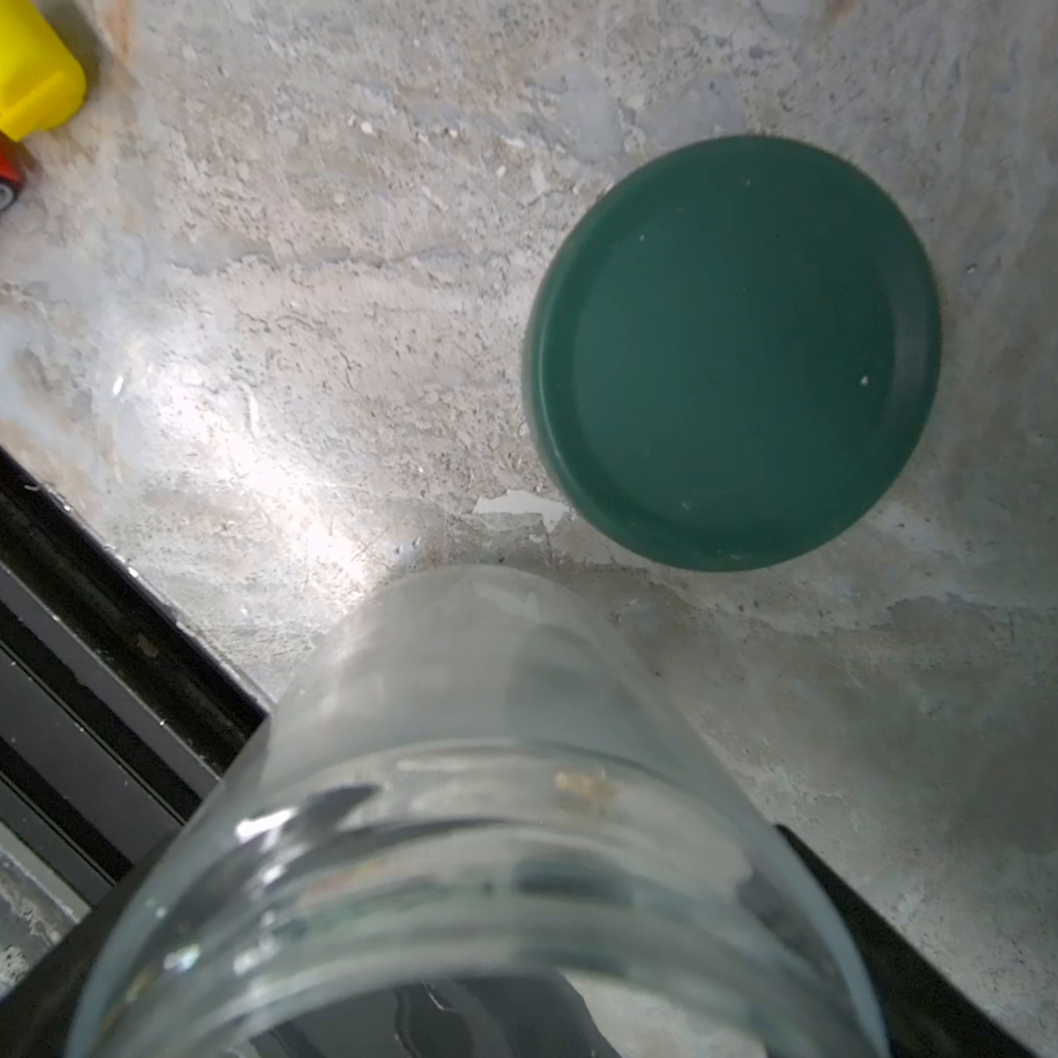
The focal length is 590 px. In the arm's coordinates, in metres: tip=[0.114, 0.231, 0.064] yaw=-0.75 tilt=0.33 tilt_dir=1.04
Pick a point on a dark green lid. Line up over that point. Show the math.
Dark green lid: at (732, 343)
Going straight down, the gripper lands at: (489, 693)
Offset right in the image ≈ 0.050 m
Offset up in the image ≈ 0.082 m
Image right, in the arm's axes = (cos(yaw), sin(yaw)) = (cos(-0.75), sin(-0.75)) = (0.732, -0.682)
Image up, in the arm's axes = (-sin(yaw), cos(yaw)) = (0.682, 0.732)
Move = offset right × image right + offset up × image up = 0.050 × (0.732, -0.682) + 0.082 × (0.682, 0.732) = (0.093, 0.026) m
New position = tip + move = (0.114, 0.231) + (0.093, 0.026) = (0.207, 0.257) m
Distance to move = √(0.093² + 0.026²) = 0.097 m
Lined up to begin with (within 0.02 m)? 0.097 ≥ 0.02, so no
